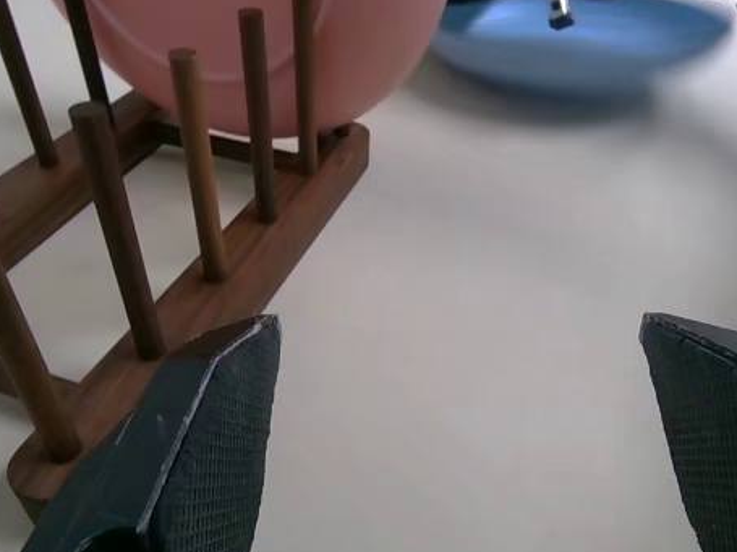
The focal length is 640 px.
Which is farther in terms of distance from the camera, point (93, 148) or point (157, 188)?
point (157, 188)

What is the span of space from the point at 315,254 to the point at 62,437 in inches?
5.07

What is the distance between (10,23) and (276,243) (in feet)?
0.432

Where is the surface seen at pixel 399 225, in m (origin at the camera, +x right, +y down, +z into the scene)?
(0.014, -0.023, 0.291)

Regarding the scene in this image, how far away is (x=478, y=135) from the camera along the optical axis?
1.173 feet

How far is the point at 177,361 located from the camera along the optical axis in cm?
8.1

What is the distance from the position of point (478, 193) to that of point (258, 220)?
0.114m

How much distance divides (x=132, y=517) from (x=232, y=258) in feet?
0.607

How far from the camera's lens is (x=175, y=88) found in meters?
0.188

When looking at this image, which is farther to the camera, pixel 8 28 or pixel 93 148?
pixel 8 28

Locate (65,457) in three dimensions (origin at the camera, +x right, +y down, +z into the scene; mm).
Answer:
(-80, 48, 172)

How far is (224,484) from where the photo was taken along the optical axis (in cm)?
7.7

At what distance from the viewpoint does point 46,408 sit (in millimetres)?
164

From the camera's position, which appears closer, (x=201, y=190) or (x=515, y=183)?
(x=201, y=190)

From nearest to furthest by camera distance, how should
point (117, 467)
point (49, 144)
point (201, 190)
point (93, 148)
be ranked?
point (117, 467)
point (93, 148)
point (201, 190)
point (49, 144)

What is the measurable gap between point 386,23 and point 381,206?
0.085 m

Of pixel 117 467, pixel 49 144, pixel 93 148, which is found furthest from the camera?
pixel 49 144

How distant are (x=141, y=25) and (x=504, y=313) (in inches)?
7.84

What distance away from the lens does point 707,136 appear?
37.3cm

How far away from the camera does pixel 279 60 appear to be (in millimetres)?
265

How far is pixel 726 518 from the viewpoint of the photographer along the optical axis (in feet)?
0.248

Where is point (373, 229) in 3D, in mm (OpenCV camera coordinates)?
(3, -21, 288)

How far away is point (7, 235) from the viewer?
0.827 feet
